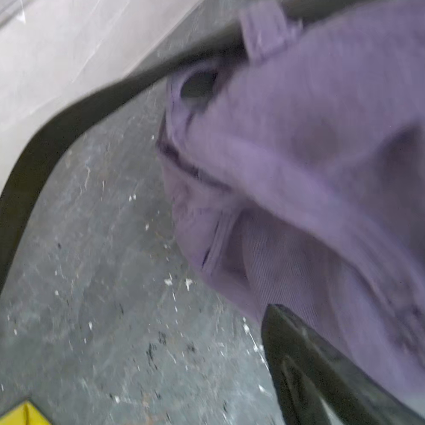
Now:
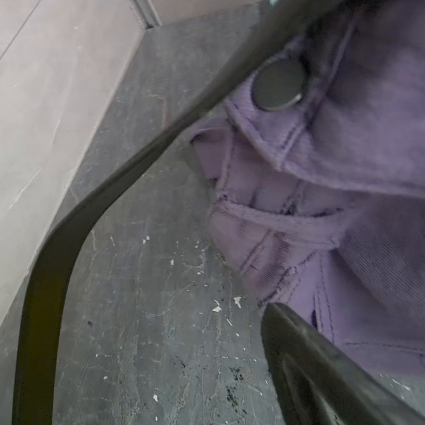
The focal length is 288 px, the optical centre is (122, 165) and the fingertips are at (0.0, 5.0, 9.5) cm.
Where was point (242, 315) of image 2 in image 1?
[187, 296]
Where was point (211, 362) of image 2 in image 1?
[145, 320]
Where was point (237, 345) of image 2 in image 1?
[172, 317]
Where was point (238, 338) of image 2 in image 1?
[175, 312]
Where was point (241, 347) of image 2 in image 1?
[174, 320]
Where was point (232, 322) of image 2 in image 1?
[176, 298]
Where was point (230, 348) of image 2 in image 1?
[165, 316]
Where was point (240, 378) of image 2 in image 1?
[163, 342]
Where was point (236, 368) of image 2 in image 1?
[164, 333]
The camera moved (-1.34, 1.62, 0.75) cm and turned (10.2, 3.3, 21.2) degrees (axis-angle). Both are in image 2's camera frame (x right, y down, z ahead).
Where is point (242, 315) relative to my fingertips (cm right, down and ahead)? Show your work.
In image 1: (187, 296)
Lens distortion: small, but non-square pixels can throw off triangulation
Depth by eye: about 30.8 cm
Right of the camera: about 12.9 cm
Down from the camera: about 15.1 cm
Offset = (right, down, depth) - fingertips = (12.9, 15.1, 30.8) - (0.0, 5.0, 9.5) = (12.9, 10.1, 21.3) cm
Between the fingers? no
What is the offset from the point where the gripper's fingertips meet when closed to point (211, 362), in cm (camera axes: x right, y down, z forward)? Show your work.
In image 1: (145, 320)
Lens distortion: small, but non-square pixels can throw off triangulation
Depth by eye: about 30.3 cm
Right of the camera: about 9.4 cm
Down from the camera: about 19.6 cm
Offset = (right, down, depth) - fingertips = (9.4, 19.6, 30.3) - (0.0, 5.0, 9.5) = (9.4, 14.6, 20.8) cm
Between the fingers? no
